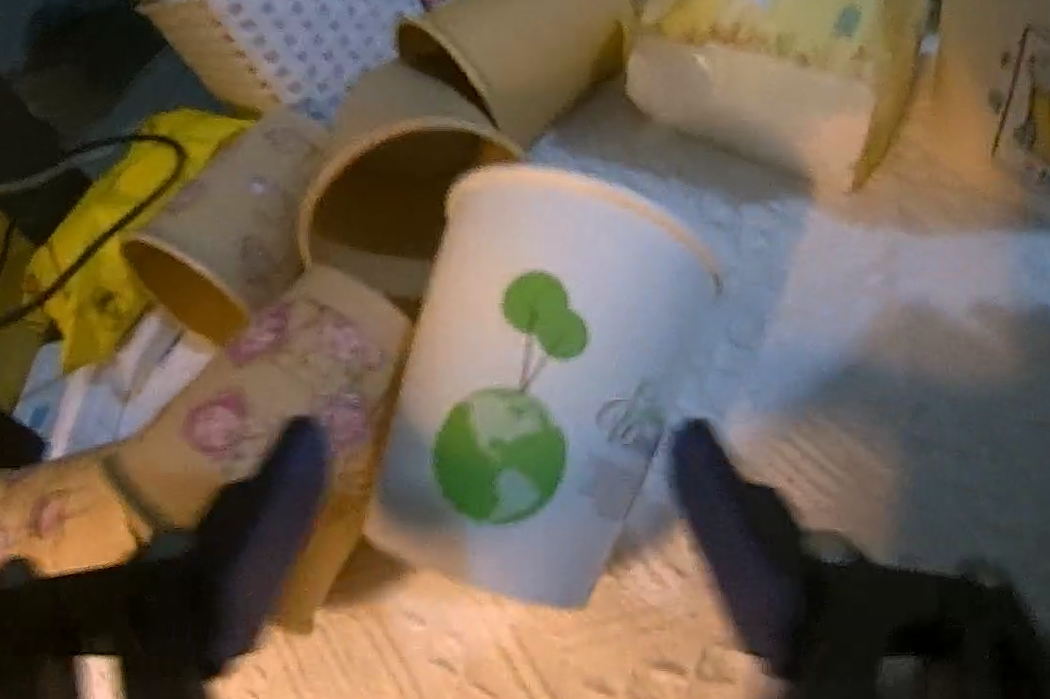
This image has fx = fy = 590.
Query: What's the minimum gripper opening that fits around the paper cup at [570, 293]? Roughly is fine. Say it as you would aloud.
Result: five centimetres
